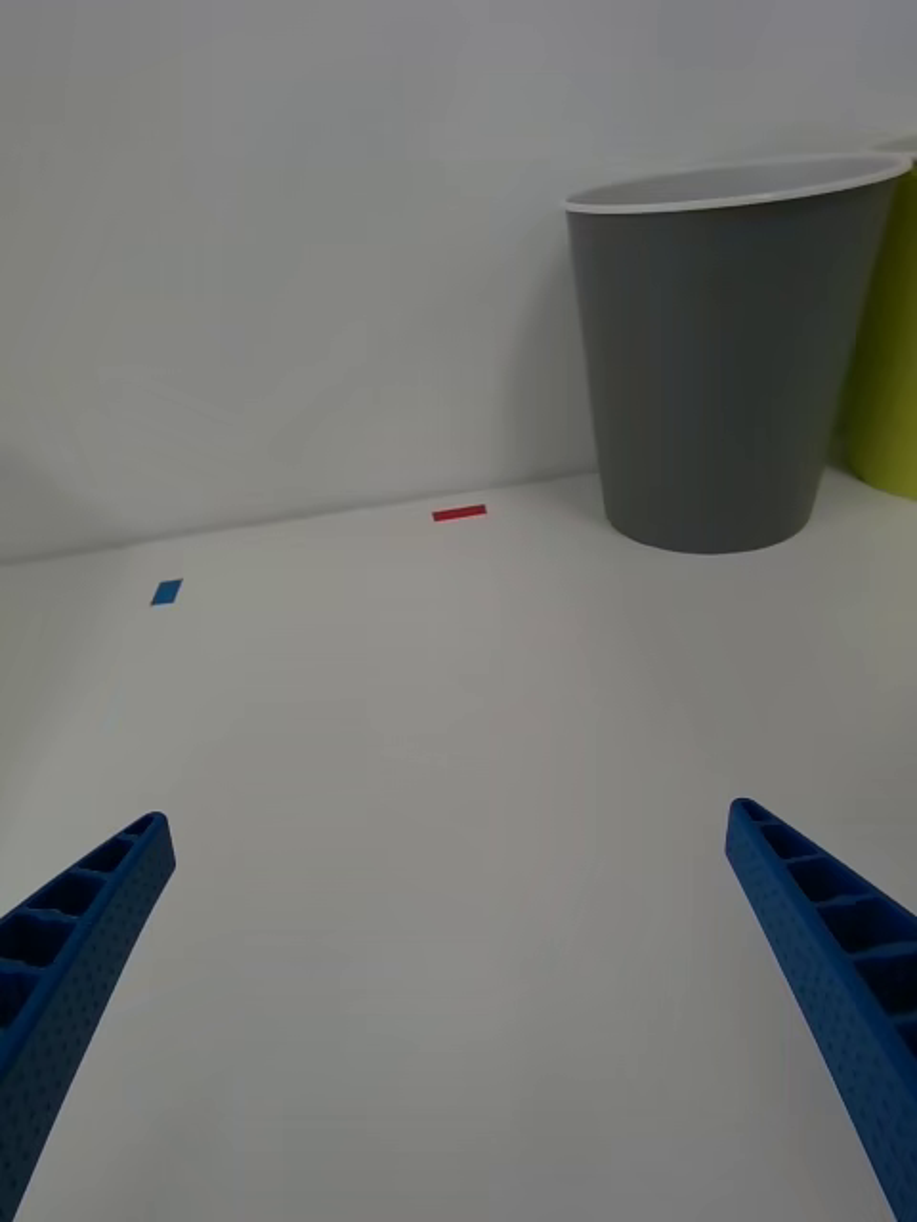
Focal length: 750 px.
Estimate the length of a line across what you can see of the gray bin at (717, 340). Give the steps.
Real span ≈ 27.5 cm
Opposite edges: (735, 164), (779, 539)
Span in pixels = √((779 - 735)² + (539 - 164)²) = 378 px
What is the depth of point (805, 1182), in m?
0.212
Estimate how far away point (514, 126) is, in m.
0.527
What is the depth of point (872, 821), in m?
0.322
